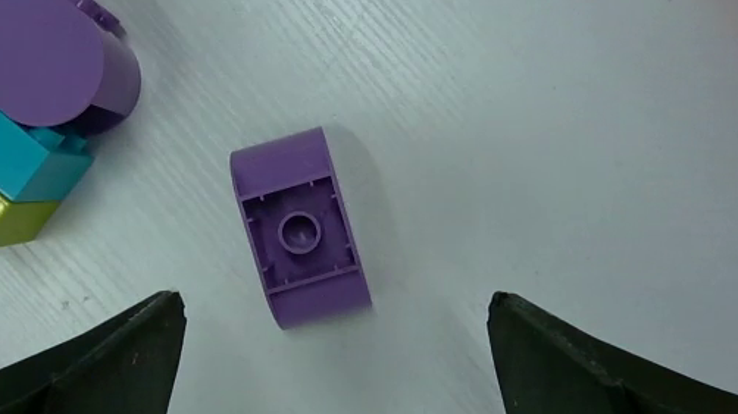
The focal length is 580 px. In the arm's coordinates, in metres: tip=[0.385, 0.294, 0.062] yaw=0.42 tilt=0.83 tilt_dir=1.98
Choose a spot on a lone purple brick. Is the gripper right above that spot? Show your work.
Lone purple brick: at (302, 247)
Spot straight below the gripper: (334, 287)
Gap right in the picture ≈ -0.010 m
Gap up in the picture ≈ 0.013 m
Picture right, in the arm's axes = (cos(yaw), sin(yaw)) = (cos(0.42), sin(0.42)) = (0.913, 0.408)
Picture up, in the arm's axes = (-sin(yaw), cos(yaw)) = (-0.408, 0.913)
Move = gap right · picture right + gap up · picture up = -0.010 · (0.913, 0.408) + 0.013 · (-0.408, 0.913) = (-0.014, 0.008) m
New position = tip + move = (0.385, 0.294) + (-0.014, 0.008) = (0.371, 0.302) m
Distance to move = √((-0.014)² + 0.008²) = 0.016 m
Lined up (within 0.02 m)? 0.016 < 0.02, so yes
